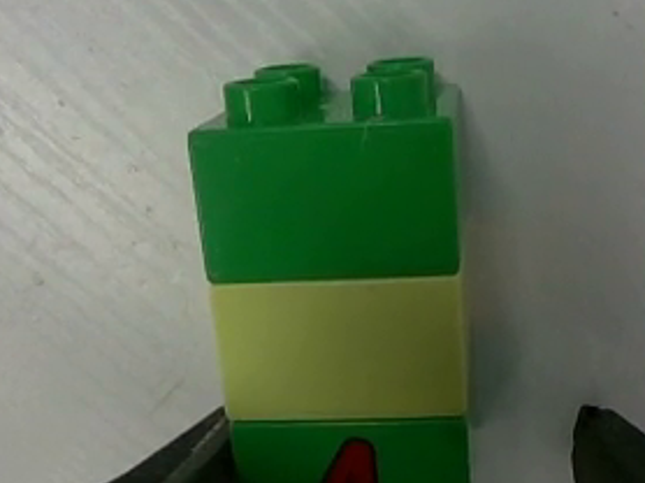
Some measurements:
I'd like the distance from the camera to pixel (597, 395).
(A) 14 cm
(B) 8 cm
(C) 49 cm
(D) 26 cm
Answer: (A)
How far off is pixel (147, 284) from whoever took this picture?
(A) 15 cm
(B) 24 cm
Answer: (A)
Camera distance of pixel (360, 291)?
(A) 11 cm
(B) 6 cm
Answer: (A)
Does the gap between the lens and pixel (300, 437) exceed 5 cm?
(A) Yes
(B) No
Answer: (A)
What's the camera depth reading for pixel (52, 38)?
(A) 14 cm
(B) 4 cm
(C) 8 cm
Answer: (A)
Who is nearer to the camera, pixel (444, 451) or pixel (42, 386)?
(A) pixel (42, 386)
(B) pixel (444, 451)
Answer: (B)
